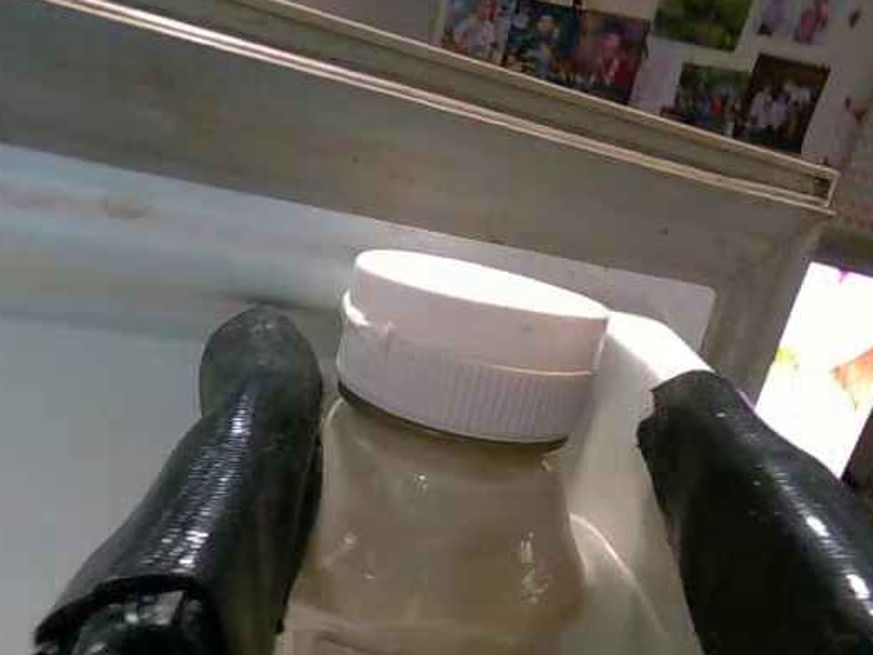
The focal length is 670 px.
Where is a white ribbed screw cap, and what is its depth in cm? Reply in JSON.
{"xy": [463, 349], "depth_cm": 8.1}
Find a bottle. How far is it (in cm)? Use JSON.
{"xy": [437, 590], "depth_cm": 8.7}
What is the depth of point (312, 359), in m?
0.100
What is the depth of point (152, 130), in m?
0.123
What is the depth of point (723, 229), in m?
0.176
